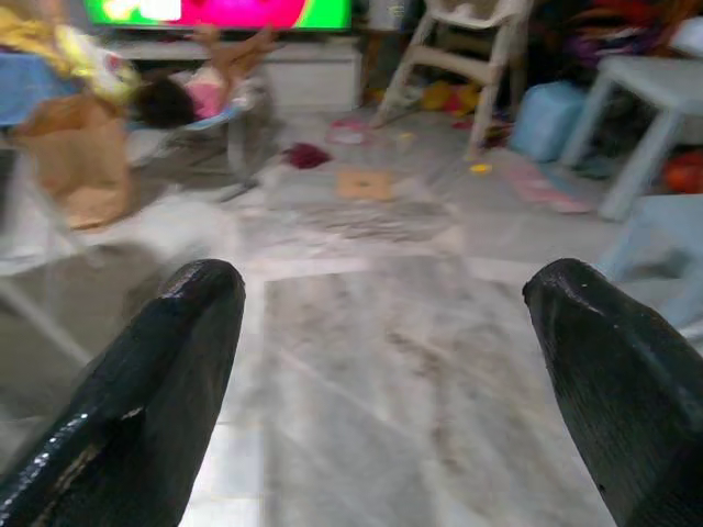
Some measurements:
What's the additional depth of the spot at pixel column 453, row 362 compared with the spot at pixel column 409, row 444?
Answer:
About 15.9 cm
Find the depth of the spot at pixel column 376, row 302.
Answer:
About 120.3 cm
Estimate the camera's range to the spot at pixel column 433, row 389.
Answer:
About 100.0 cm
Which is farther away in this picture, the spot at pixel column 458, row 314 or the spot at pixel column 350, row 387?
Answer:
The spot at pixel column 458, row 314
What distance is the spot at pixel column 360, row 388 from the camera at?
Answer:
About 99.0 cm
